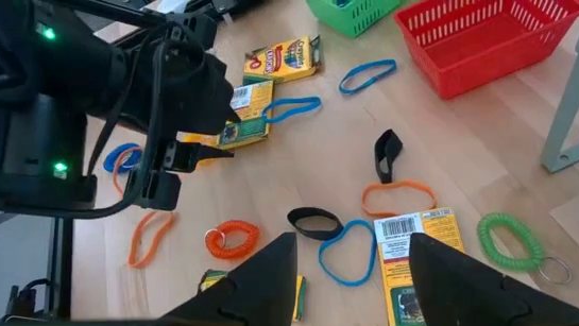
Input: Suppose a hand presses on the camera-view left side of the red coil seen at (232, 239) and shoves it sideways; will the red coil seen at (232, 239) go away from the gripper or toward the gripper?
a) away from the gripper
b) toward the gripper
Output: b
Input: If this photo were rotated 180 degrees, would the barcode-up box seen at (396, 272) end up right of centre?
a) no
b) yes
Output: a
